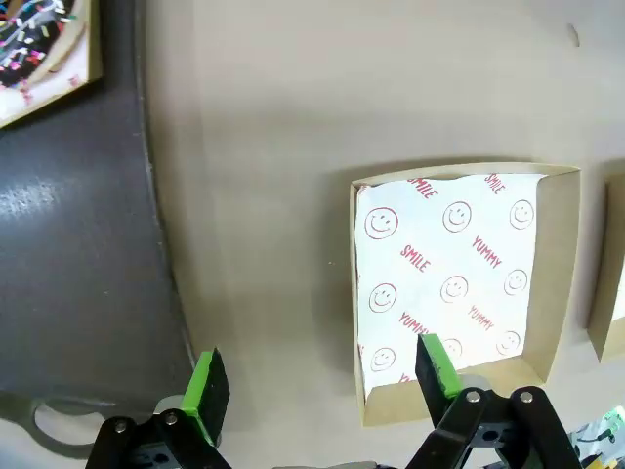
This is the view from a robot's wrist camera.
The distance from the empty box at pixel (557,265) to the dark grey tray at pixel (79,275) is 0.29 metres.
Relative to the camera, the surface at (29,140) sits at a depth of 0.16 metres.
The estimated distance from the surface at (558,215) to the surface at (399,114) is 0.11 metres.
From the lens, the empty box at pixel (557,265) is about 0.18 metres away.
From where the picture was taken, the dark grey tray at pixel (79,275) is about 0.18 metres away.
